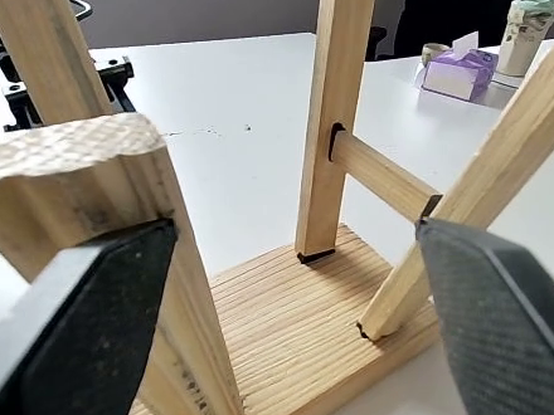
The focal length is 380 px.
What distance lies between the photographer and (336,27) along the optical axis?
19.5 centimetres

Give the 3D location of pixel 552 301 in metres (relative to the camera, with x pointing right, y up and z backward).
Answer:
(0.044, -0.015, -0.058)

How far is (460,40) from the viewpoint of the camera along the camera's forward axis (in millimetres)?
662

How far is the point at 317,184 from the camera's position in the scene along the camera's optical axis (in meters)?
0.252

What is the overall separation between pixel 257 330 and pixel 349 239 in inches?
4.33

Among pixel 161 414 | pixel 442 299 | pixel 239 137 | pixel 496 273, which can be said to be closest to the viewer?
pixel 496 273

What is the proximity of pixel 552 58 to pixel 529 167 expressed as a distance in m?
0.039

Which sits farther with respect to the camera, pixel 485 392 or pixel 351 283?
pixel 351 283

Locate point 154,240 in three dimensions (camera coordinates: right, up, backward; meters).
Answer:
(-0.028, -0.008, -0.092)

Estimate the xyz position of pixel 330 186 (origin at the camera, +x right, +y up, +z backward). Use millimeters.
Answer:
(36, 14, -256)

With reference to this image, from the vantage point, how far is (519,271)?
64 millimetres

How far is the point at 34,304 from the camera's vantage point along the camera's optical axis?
0.065m

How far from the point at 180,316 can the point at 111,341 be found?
0.212ft

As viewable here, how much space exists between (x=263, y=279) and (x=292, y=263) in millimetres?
27

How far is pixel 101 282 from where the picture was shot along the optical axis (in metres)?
0.072

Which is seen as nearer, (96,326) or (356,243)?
(96,326)

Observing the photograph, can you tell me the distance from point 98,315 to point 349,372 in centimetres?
19.5

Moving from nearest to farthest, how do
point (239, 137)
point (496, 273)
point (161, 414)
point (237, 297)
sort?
point (496, 273) < point (161, 414) < point (237, 297) < point (239, 137)

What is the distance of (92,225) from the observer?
3.78 inches

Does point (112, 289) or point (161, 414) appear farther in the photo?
point (161, 414)

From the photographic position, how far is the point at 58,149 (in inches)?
3.74

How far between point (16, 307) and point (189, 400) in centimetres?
12.5

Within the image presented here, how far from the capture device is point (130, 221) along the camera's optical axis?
9.8 centimetres
